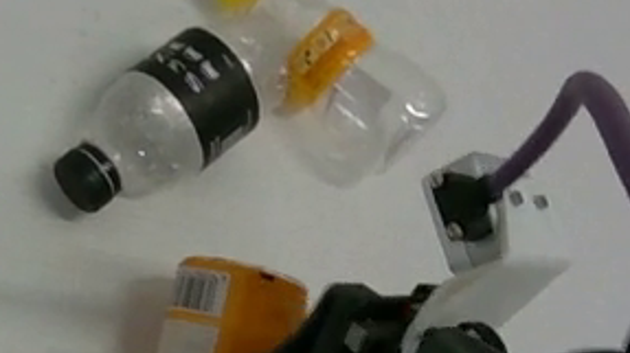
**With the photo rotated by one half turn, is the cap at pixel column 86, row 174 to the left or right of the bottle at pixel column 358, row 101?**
Right.

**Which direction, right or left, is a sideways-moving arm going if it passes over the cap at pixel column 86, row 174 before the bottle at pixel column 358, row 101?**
Right.

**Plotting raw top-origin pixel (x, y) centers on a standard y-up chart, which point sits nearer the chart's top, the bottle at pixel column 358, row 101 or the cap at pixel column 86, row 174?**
The cap.

